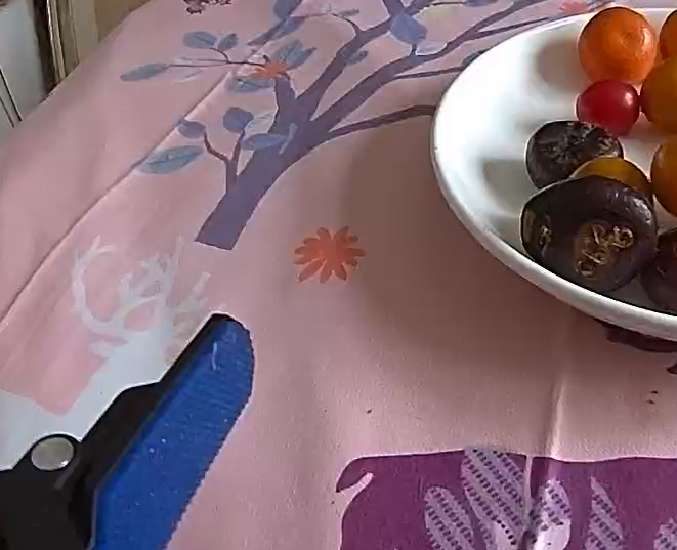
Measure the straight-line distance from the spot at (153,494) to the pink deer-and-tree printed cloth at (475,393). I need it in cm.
14.7 cm
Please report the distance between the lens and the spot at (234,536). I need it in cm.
19.7 cm
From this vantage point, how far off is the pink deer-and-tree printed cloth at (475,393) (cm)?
21.4 cm
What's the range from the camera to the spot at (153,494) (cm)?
8.7 cm
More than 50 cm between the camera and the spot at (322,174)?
no
